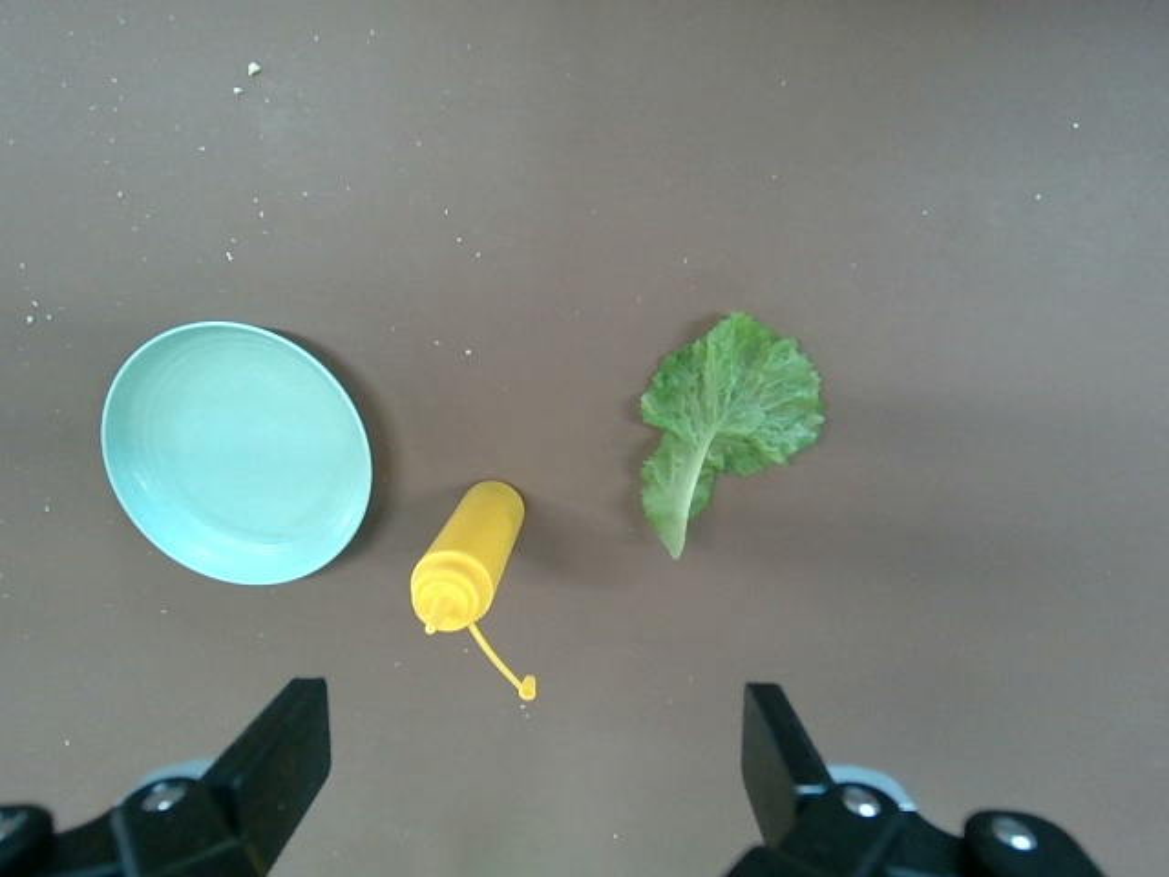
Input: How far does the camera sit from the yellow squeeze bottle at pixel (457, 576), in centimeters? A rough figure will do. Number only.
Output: 39
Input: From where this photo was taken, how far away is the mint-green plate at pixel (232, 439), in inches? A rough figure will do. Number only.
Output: 21
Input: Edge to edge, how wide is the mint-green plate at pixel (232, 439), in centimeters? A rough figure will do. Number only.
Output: 20
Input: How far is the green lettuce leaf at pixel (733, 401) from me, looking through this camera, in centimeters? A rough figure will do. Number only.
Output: 48
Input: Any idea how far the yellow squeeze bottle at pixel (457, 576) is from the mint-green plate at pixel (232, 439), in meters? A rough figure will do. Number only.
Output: 0.25
